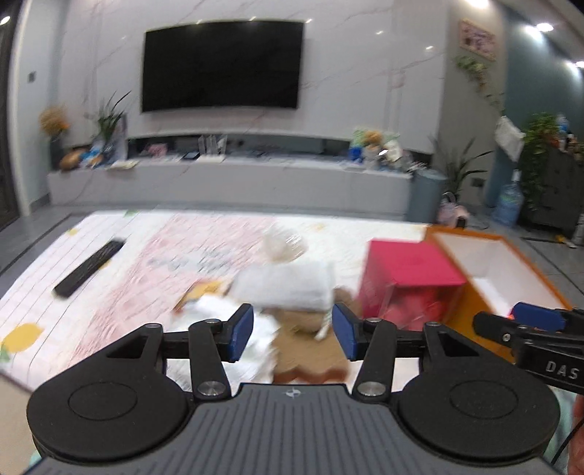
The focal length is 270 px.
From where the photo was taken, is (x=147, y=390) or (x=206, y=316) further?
(x=206, y=316)

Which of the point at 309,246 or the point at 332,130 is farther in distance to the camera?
the point at 332,130

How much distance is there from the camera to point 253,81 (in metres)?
1.567

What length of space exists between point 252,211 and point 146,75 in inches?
51.60

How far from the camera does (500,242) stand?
46.0 cm

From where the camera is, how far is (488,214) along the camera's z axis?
212.1 centimetres

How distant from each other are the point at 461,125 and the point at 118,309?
2.429m

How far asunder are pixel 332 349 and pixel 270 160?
1672 mm

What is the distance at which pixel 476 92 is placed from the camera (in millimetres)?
1620

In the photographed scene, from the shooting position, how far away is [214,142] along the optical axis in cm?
179.7

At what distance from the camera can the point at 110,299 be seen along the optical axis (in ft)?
1.244

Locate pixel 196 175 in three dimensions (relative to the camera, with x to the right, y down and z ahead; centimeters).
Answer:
(-65.7, -47.1, 173.2)

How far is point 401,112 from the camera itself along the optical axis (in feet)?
5.752

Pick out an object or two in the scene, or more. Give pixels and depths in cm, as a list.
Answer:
- red-lidded box (408, 273): 31.5 cm
- black remote (88, 268): 42.8 cm
- white folded cloth (288, 289): 34.9 cm

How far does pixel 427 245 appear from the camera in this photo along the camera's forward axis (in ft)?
1.267

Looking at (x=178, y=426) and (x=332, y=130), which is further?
(x=332, y=130)

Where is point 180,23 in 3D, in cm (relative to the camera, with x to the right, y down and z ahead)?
(-81.9, -159.8, 135.6)

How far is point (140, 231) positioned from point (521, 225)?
302.7cm
